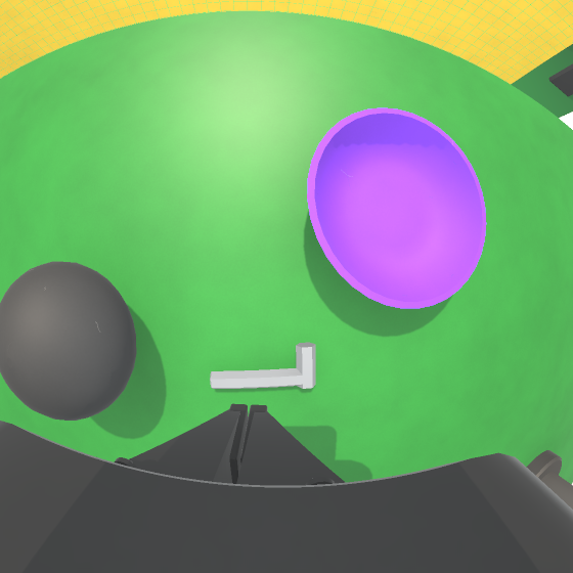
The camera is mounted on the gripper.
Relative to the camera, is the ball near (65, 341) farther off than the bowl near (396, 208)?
no
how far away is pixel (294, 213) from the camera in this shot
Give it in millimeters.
Close to 126 millimeters.
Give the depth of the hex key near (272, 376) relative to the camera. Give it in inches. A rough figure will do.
It's roughly 5 inches from the lens.
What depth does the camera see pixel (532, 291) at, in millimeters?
143 millimeters.
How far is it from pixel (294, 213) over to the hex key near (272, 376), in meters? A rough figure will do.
About 0.08 meters, straight-line.
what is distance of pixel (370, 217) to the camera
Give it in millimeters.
Maybe 126 millimeters.
